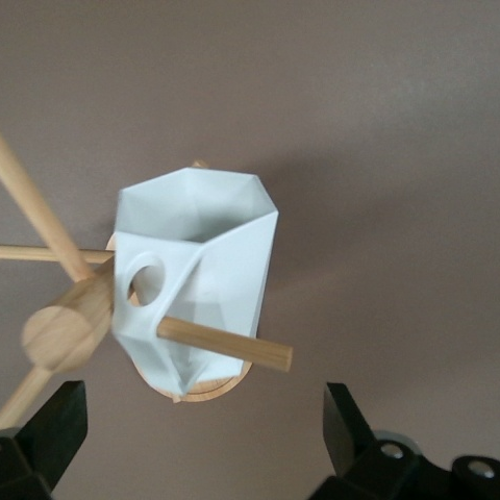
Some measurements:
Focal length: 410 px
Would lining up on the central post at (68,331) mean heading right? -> no
